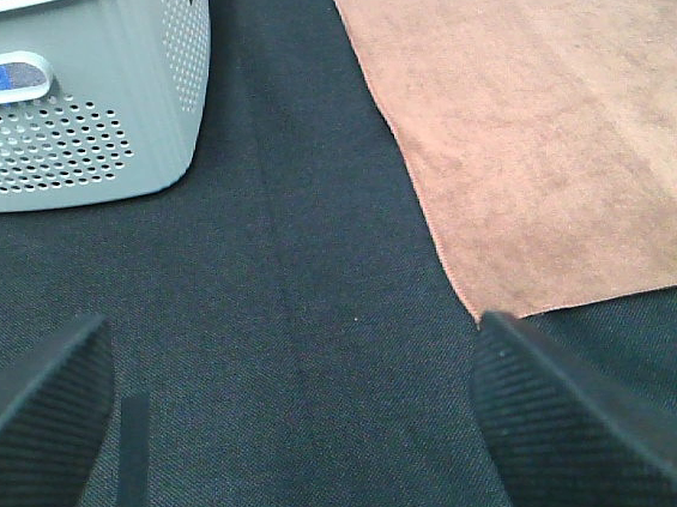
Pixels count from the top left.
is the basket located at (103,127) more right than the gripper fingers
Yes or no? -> no
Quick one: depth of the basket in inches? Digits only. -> 16.4
